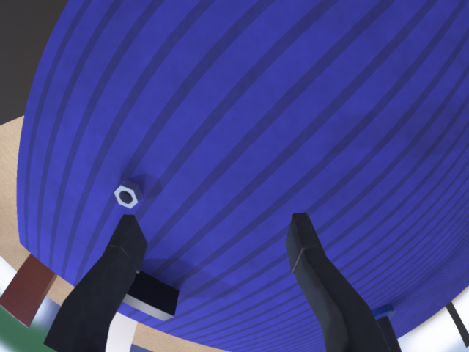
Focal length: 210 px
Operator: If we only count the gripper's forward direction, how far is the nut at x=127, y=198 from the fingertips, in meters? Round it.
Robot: Around 0.05 m
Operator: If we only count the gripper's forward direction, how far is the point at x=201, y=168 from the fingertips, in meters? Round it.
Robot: Around 0.06 m
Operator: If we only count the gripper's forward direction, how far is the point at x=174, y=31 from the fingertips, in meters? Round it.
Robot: Around 0.07 m
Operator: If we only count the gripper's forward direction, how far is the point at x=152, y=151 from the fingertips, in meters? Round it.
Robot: Around 0.06 m
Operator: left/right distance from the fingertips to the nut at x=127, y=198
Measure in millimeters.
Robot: Left by 78 mm
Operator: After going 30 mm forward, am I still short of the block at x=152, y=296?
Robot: No
